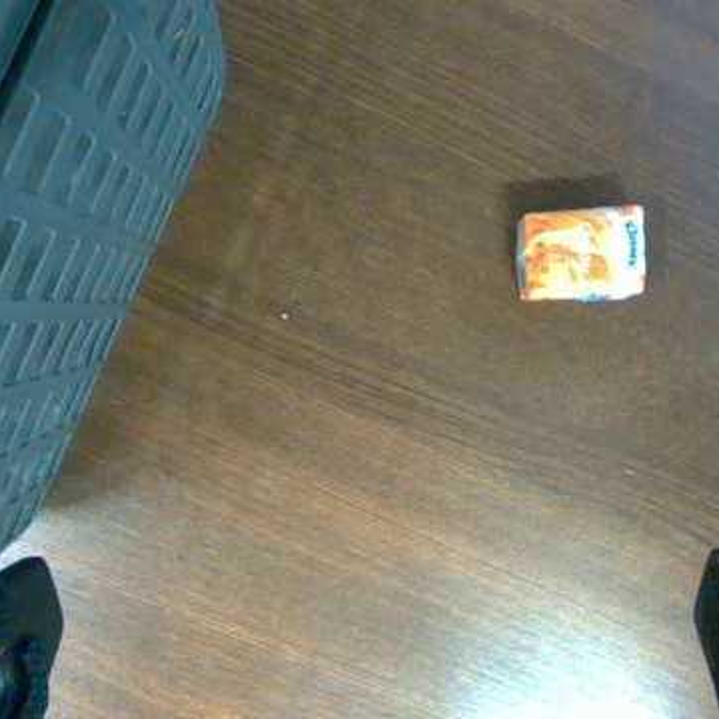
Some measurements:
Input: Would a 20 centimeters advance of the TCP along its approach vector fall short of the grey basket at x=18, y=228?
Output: No.
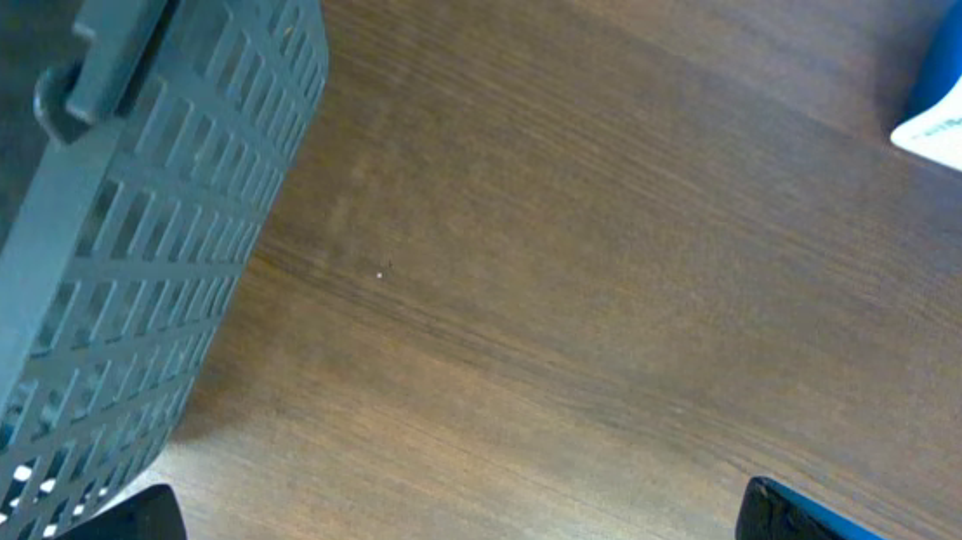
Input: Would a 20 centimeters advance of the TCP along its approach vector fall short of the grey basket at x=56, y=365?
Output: No.
